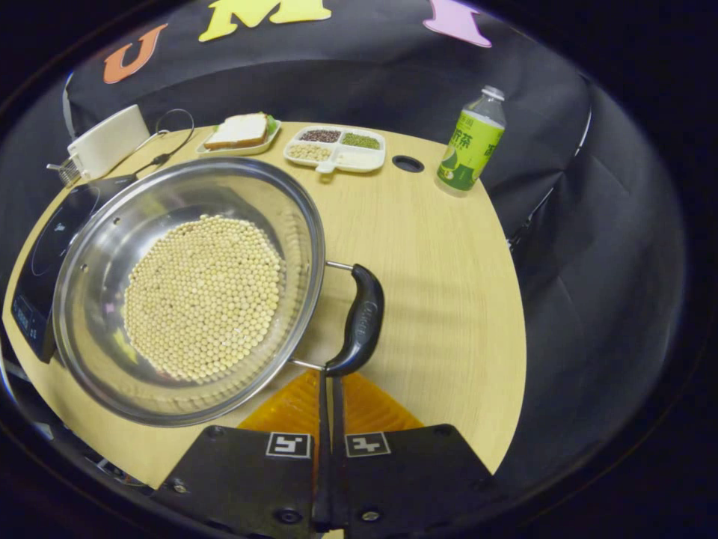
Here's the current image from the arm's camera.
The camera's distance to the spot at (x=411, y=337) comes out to 8.2in.
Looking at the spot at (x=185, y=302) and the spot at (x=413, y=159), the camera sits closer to the spot at (x=185, y=302).
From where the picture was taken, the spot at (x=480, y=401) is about 7.0in away.
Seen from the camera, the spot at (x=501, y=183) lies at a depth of 24.1in.
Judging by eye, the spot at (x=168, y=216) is 8.4in from the camera.
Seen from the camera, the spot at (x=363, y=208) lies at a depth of 11.7in.
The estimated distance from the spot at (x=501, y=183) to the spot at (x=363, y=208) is 23.2in.
